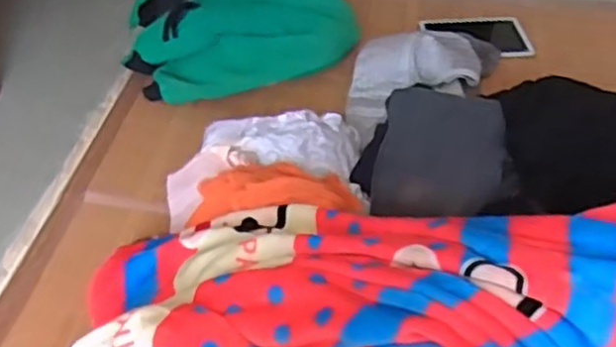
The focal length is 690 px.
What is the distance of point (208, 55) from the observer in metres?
1.429

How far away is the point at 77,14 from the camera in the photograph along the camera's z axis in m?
2.247

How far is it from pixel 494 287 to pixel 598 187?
316 millimetres

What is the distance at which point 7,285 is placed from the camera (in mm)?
1092

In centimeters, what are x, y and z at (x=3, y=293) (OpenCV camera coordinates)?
(-48.7, 19.2, 108.3)

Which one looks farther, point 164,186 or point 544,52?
point 544,52

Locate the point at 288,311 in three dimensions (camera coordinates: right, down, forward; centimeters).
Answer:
(-2.1, 14.9, 74.8)

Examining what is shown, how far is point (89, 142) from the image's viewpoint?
135.2cm

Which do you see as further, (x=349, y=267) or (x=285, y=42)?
(x=285, y=42)

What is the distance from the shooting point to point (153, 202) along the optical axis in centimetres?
122.9

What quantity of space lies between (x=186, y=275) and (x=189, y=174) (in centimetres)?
36.3

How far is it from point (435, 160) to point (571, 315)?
43.4 cm

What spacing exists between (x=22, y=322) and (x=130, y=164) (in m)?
0.380

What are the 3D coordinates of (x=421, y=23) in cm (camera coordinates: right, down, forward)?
(26.5, -35.2, 165.3)

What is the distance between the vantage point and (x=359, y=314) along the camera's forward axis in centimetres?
71.0

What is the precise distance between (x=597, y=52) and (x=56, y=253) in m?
1.304

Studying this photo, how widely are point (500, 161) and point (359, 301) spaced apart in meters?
0.417

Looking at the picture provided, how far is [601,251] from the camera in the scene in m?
0.735

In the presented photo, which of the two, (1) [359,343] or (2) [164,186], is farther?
(2) [164,186]

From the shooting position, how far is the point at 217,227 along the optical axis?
1037mm

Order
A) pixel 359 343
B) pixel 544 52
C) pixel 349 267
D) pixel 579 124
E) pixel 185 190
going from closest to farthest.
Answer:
pixel 359 343, pixel 349 267, pixel 579 124, pixel 185 190, pixel 544 52

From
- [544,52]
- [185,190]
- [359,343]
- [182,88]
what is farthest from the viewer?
[544,52]

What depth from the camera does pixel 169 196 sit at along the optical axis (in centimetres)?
121.3
